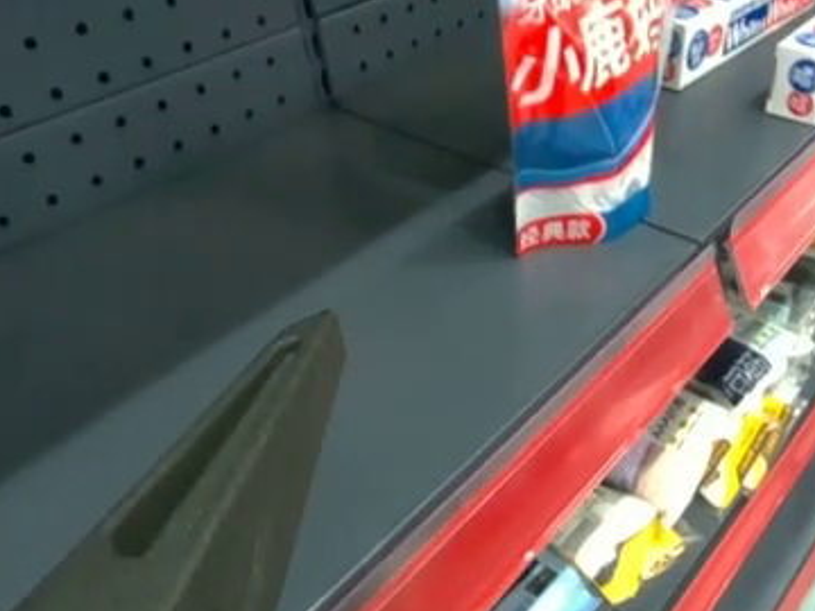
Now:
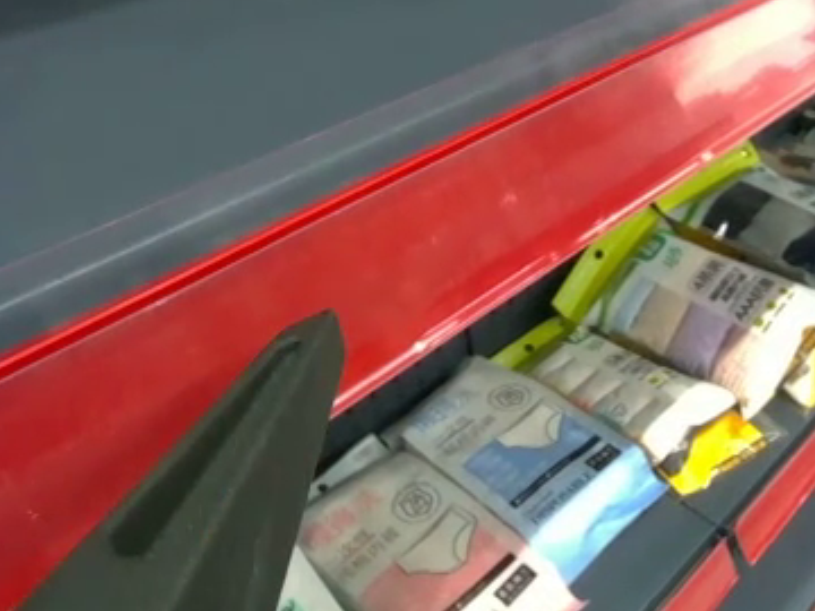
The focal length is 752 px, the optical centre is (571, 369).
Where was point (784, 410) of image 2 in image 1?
[700, 514]
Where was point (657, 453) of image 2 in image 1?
[589, 571]
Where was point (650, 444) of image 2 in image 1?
[582, 564]
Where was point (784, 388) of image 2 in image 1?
[700, 492]
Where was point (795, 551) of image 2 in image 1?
[729, 604]
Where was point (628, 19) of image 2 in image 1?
[516, 430]
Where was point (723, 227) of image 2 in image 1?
hidden
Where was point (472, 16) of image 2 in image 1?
[402, 430]
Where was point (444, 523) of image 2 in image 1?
out of view
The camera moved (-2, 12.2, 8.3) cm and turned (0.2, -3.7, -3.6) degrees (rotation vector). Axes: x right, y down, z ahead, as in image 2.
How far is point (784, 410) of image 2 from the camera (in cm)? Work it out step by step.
Same point in image 1: (700, 514)
Lens distortion: small
Corrected for the turn = (700, 514) rotated by (-0.2, 3.7, 3.6) degrees = (741, 528)
Shift in y = 528 - 410 = 118 px
Pixels from centre = 528 - 369 = 159 px
Depth = (focal length · move down - pixels from centre · move ahead) / shift = (752 · 12.2 - 159 · 8.3) / 118 = (9174.4 - 1319.7) / 118 = 7854.7 / 118 = 66.6 cm
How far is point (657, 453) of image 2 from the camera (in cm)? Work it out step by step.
Same point in image 1: (589, 571)
Lens distortion: small
Corrected for the turn = (589, 571) rotated by (-0.2, 3.7, 3.6) degrees = (625, 577)
Shift in y = 577 - 453 = 124 px
Pixels from centre = 577 - 369 = 208 px
Depth = (focal length · move down - pixels from centre · move ahead) / shift = (752 · 12.2 - 208 · 8.3) / 124 = (9174.4 - 1726.4) / 124 = 7448 / 124 = 60.1 cm
